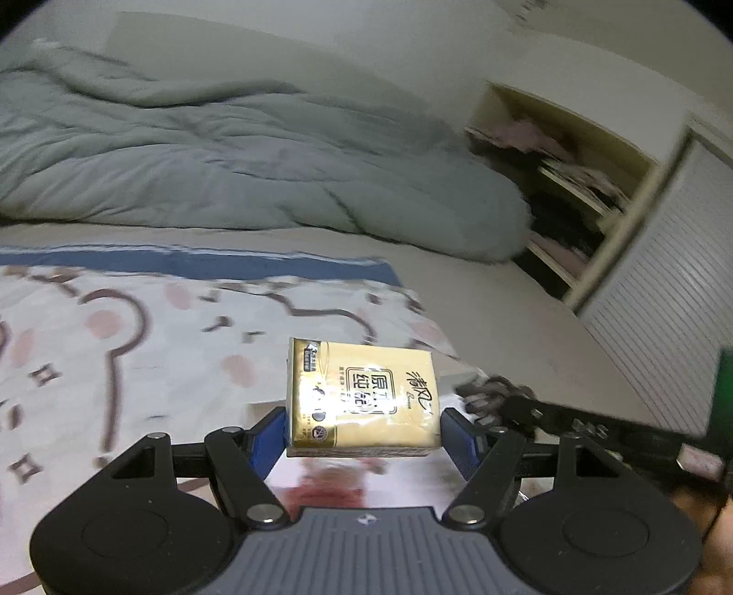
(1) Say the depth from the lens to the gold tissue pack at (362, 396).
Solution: The camera is 140 mm from the gold tissue pack at (362, 396).
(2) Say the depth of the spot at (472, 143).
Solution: The camera is 1289 mm from the spot at (472, 143).
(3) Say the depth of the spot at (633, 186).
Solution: The camera is 918 mm from the spot at (633, 186).
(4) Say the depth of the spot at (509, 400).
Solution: The camera is 206 mm from the spot at (509, 400).
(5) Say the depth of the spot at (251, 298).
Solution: The camera is 436 mm from the spot at (251, 298).
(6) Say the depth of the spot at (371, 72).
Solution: The camera is 937 mm from the spot at (371, 72).
